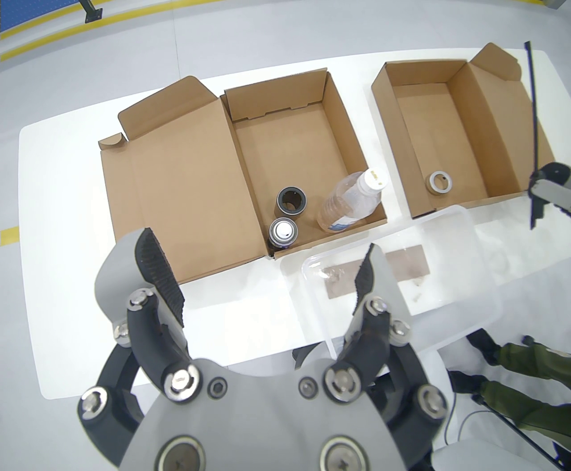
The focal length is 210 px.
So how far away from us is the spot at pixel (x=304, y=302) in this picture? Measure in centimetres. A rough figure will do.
41 cm
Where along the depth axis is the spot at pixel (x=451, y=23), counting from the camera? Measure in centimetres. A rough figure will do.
153 cm
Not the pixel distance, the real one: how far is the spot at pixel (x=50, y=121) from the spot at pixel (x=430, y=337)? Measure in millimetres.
873 mm
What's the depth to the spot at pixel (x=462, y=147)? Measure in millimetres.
462 mm
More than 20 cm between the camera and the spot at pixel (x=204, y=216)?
yep
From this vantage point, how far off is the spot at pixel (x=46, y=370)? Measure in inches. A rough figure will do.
15 in
